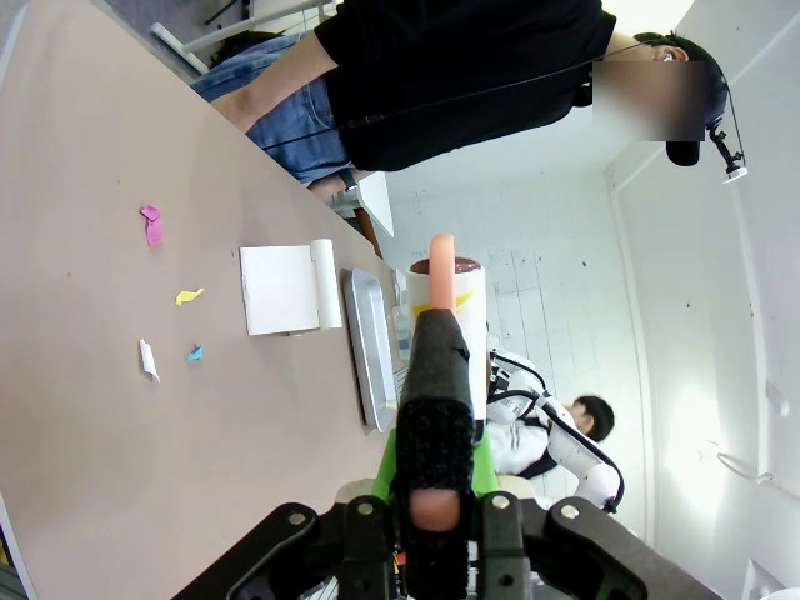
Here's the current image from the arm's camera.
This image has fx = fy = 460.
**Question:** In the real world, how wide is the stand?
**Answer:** around 4.4 inches

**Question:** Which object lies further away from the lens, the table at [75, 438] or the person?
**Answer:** the person

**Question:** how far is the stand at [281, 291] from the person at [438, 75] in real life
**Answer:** around 17.3 inches

